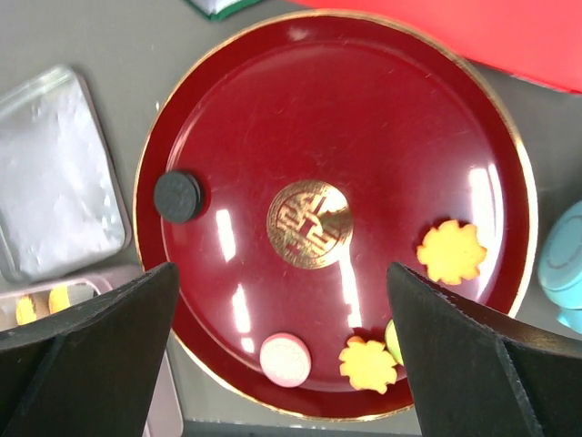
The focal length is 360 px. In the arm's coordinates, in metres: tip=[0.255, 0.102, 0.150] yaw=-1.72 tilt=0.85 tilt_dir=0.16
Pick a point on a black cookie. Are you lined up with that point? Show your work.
Black cookie: at (177, 196)
Where the gripper would land, going straight down: (341, 236)
Error right in the image ≈ -0.137 m
Error up in the image ≈ 0.029 m
Image right, in the arm's axes = (cos(yaw), sin(yaw)) = (cos(-1.72), sin(-1.72)) = (-0.149, -0.989)
Image up, in the arm's axes = (-sin(yaw), cos(yaw)) = (0.989, -0.149)
Move = error right · image right + error up · image up = -0.137 · (-0.149, -0.989) + 0.029 · (0.989, -0.149) = (0.049, 0.131) m
New position = tip + move = (0.255, 0.102) + (0.049, 0.131) = (0.304, 0.233) m
Length of the move = √(0.049² + 0.131²) = 0.140 m
Lined up (within 0.02 m)? 0.140 ≥ 0.02, so no
